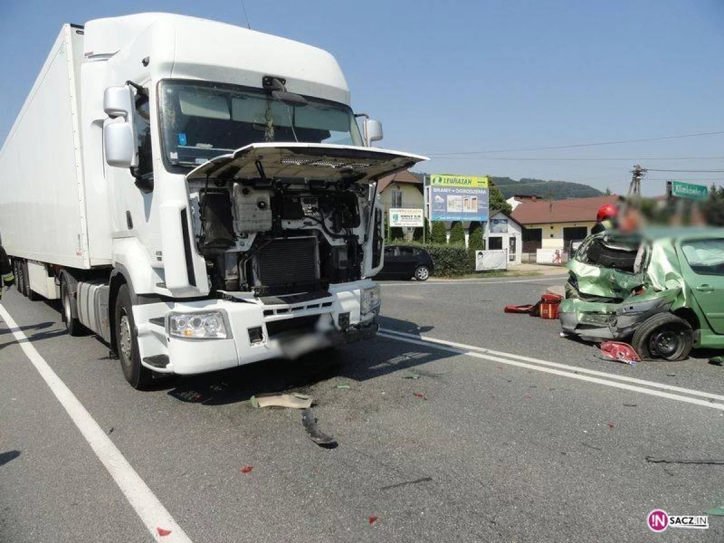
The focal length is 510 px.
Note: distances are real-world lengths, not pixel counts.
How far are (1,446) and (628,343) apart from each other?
700 cm

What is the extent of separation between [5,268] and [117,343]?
499 cm

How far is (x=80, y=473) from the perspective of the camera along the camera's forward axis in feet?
12.3

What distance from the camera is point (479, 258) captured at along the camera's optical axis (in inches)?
1141

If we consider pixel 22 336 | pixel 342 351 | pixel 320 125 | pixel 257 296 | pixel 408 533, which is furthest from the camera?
pixel 22 336

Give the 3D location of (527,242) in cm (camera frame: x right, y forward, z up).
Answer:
(1606, 4984, 285)

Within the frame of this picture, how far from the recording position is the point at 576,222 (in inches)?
1594

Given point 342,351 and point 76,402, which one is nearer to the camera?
point 76,402

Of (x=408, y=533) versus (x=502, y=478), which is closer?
(x=408, y=533)

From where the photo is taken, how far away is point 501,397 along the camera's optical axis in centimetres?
509

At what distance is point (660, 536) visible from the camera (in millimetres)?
2814

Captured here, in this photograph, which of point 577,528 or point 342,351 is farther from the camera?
point 342,351

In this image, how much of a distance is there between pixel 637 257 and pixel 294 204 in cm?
422

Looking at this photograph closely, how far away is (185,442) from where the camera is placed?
4.19 m

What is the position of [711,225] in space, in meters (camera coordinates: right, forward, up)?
(0.56, 0.83, 0.07)

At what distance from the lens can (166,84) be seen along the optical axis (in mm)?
4793

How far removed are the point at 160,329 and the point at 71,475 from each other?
4.74 ft

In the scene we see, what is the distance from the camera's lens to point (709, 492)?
323cm

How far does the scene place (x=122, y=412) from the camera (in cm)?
497

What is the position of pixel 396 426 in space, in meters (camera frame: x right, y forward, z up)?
(0.30, 4.38, -1.32)

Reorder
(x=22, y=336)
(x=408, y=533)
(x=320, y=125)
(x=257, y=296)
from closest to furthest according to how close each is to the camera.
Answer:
(x=408, y=533), (x=257, y=296), (x=320, y=125), (x=22, y=336)

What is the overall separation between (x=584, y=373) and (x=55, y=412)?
565 cm

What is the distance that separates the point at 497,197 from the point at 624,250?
54428 mm
